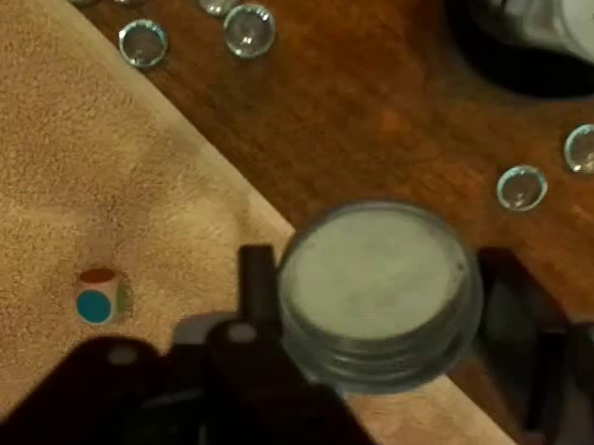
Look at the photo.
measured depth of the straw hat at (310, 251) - no straw hat visible
grey lid pixel - (371, 271)
